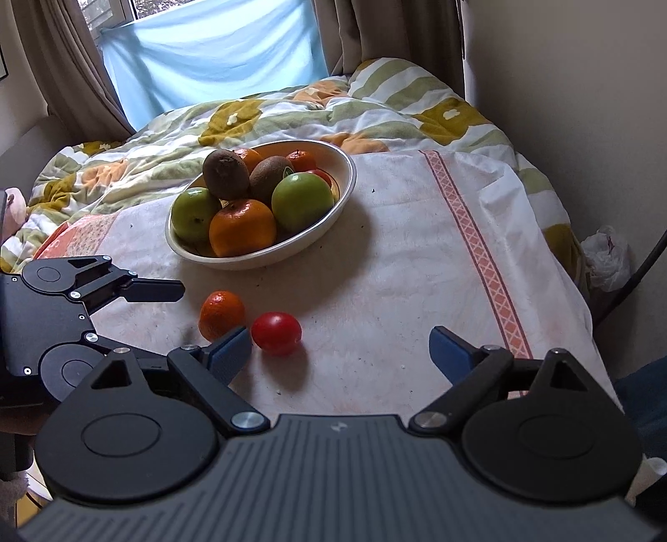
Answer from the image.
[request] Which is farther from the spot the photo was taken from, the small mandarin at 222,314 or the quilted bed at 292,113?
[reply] the quilted bed
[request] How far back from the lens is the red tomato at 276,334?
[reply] about 19.0 centimeters
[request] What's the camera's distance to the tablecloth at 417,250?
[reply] about 24.8 centimeters
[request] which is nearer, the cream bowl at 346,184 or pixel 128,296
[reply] pixel 128,296
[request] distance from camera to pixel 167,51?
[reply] about 113.1 centimeters
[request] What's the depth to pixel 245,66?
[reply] about 126.0 centimeters
